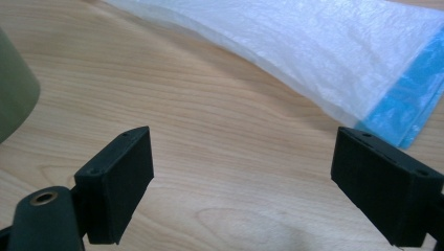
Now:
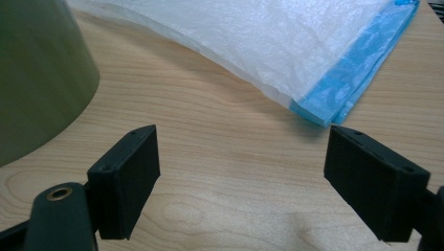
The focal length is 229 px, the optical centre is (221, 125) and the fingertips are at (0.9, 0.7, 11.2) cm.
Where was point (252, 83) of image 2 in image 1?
[312, 99]
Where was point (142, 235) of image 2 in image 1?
out of view
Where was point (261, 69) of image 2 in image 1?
[320, 85]
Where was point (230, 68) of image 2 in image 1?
[289, 82]
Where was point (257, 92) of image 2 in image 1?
[314, 108]
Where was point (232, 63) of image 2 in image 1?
[291, 76]
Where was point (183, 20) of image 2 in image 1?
[235, 27]
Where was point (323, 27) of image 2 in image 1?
[378, 42]
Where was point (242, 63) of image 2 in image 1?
[301, 77]
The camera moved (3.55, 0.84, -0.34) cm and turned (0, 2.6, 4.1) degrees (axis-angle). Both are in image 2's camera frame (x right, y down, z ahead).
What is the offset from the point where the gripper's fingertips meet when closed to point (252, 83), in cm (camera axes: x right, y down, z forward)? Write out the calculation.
In image 1: (312, 99)
Lens distortion: small
Corrected for the turn = (312, 99) rotated by (0, -2.6, -4.1) degrees = (298, 93)
Parallax in x = 298 - 252 = 46 px
Pixels from centre = 298 - 221 = 77 px
Depth = (focal length · move right - pixels from centre · move ahead) / parallax = (229 · 3.55 - 77 · (-0.34)) / 46 = (812.95 - (-26.18)) / 46 = 839.13 / 46 = 18.2 cm
Right of the camera = (x - centre x) · depth / focal length = (252 - 221) · 18.2 / 229 = 2.5 cm
Down from the camera = (y - centre y) · depth / focal length = (83 - 125) · 18.2 / 229 = -3.3 cm
Offset = (right, down, depth) - fingertips = (2.5, -3.3, 18.2) - (0.9, 0.7, 11.2) = (1.6, -4.0, 7.0) cm
Between the fingers? no
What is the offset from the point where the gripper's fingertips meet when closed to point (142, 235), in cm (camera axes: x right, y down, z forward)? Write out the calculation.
In image 1: out of view, so can't triangulate
Depth by eye ≈ 12.7 cm
Right of the camera = (x - centre x) · depth / focal length = (142 - 221) · 12.7 / 229 = -4.4 cm
Down from the camera = (y - centre y) · depth / focal length = (235 - 125) · 12.7 / 229 = 6.1 cm
Offset = (right, down, depth) - fingertips = (-4.4, 6.1, 12.7) - (0.9, 0.7, 11.2) = (-5.3, 5.4, 1.5) cm
Between the fingers? no
